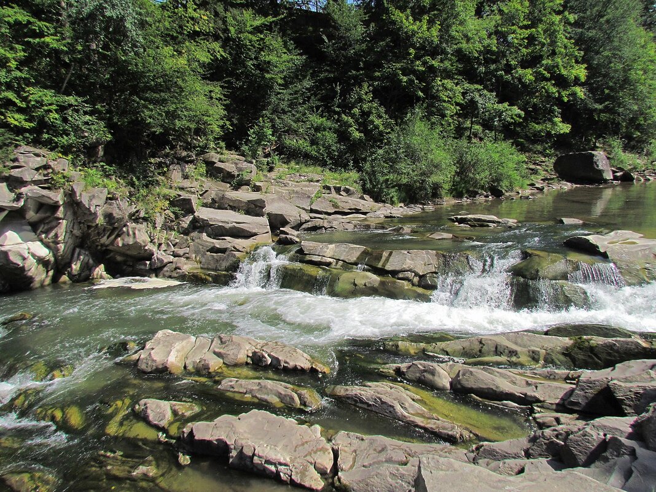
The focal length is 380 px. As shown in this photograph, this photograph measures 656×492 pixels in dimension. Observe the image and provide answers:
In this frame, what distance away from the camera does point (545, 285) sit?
8.57m

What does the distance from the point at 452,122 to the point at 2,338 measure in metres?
25.6

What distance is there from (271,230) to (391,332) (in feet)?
28.4

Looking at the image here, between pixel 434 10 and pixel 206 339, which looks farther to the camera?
pixel 434 10

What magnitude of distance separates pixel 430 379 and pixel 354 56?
25.5 meters

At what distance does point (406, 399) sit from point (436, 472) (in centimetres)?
206

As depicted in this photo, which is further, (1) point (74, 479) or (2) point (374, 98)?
(2) point (374, 98)

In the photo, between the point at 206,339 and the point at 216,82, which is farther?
the point at 216,82

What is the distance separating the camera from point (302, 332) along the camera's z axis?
26.2ft

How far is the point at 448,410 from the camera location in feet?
16.6

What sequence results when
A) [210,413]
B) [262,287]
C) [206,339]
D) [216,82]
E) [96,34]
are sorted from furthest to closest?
[216,82] > [96,34] > [262,287] > [206,339] > [210,413]

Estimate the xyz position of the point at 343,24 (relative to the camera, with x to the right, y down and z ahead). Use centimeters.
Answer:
(107, -1517, 2569)

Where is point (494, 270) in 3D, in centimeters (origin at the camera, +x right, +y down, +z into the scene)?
(430, 63, 969)

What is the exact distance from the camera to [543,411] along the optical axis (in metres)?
4.83

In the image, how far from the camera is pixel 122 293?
10977mm

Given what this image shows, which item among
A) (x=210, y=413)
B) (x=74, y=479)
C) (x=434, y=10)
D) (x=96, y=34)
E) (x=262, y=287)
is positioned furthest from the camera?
(x=434, y=10)

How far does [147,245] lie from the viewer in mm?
12602

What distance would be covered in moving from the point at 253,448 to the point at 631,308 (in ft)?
26.7

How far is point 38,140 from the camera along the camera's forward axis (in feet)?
40.5

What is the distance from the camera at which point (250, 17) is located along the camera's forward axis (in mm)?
23484

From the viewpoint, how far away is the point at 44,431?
5.14m

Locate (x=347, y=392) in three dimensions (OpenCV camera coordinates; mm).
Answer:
(290, 2131, 5449)

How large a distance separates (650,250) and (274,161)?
16237 millimetres
